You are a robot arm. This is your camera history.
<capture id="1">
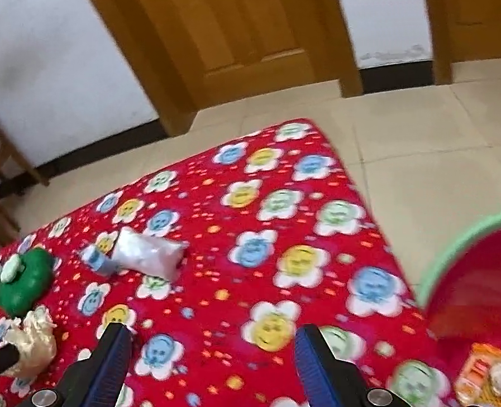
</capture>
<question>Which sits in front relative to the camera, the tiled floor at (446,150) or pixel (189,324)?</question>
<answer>pixel (189,324)</answer>
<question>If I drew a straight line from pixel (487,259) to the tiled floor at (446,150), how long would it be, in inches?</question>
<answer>38.1 in</answer>
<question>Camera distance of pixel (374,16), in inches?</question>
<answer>47.0 in</answer>
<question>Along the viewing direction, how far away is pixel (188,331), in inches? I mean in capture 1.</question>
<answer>9.3 in</answer>
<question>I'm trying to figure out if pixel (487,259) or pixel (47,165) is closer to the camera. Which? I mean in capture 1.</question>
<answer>pixel (487,259)</answer>
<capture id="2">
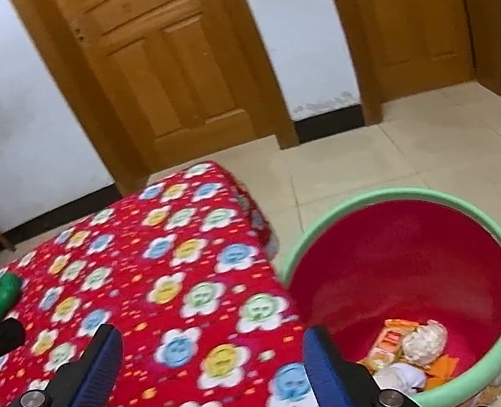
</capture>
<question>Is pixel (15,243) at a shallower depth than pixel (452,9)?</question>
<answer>no</answer>
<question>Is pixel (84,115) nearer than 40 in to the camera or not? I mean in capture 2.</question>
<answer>no</answer>
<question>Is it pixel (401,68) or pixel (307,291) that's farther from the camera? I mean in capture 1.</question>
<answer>pixel (401,68)</answer>
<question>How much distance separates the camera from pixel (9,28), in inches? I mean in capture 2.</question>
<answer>48.4 in</answer>
